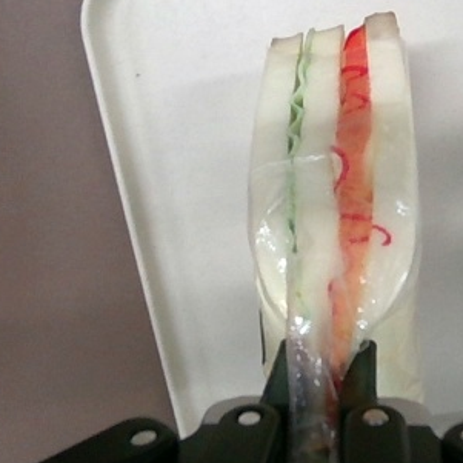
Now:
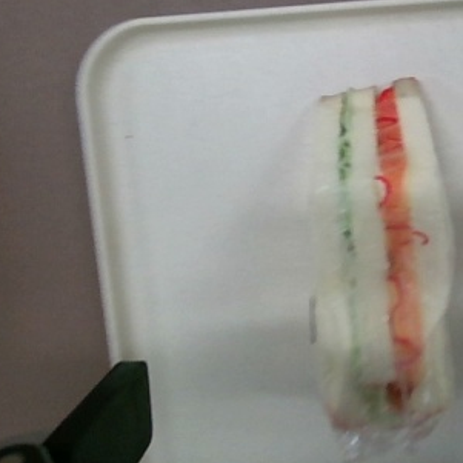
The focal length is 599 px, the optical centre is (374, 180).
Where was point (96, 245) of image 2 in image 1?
[116, 188]
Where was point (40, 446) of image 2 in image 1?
on the gripper
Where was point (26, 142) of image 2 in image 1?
[33, 88]
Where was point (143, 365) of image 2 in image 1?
on the gripper
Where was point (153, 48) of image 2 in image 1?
out of view
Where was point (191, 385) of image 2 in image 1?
[225, 318]
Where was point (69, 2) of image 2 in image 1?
out of view
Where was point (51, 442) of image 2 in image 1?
on the gripper
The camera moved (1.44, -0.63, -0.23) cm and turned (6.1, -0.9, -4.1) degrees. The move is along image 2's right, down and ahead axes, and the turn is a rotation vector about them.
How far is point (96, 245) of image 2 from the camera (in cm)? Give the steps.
In image 1: (116, 188)
Lens distortion: small
With the camera's turn undone = (116, 188) rotated by (-6.1, 0.9, 4.1) degrees = (124, 234)
Parallax in x = 124 - 96 = 28 px
Pixels from centre = 124 - 374 = -250 px
Depth = (focal length * move right - pixels from centre * move ahead) / parallax = (599 * 1.44 - (-250) * (-0.23)) / 28 = (862.56 - 57.5) / 28 = 805.06 / 28 = 28.8 cm
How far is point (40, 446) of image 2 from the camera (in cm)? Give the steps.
In image 1: it moves with the camera, so can't triangulate
Depth by eye ≈ 11.2 cm
